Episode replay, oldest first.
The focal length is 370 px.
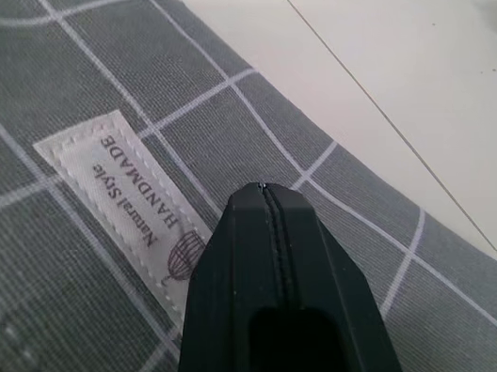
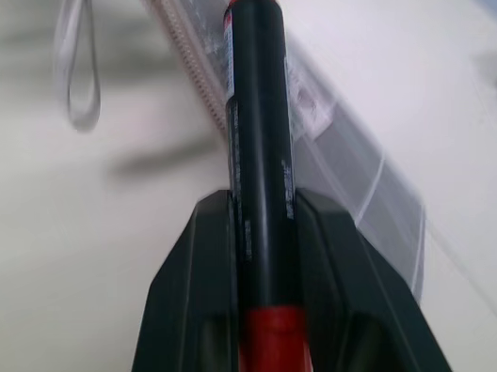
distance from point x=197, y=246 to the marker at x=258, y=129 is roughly 38 millimetres
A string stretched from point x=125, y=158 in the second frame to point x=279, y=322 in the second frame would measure 121 millimetres.
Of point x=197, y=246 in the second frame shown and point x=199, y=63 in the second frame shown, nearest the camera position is point x=197, y=246 in the second frame shown.
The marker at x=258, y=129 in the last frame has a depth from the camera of 95 millimetres.
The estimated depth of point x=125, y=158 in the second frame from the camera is 171 millimetres.
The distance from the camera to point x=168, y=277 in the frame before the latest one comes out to 85 millimetres.
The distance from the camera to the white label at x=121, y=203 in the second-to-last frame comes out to 87 millimetres.
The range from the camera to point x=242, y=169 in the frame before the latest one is 110 millimetres.
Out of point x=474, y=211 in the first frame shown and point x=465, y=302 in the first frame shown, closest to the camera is point x=465, y=302 in the first frame shown.
